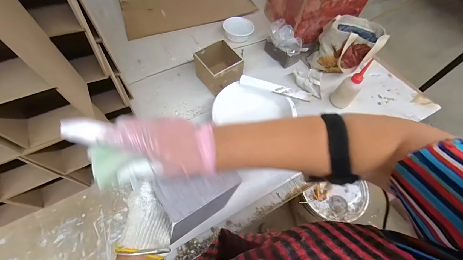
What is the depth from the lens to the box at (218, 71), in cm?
69.3
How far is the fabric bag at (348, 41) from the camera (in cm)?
74.1
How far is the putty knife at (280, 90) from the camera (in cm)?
61.7
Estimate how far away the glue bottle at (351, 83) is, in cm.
65.2
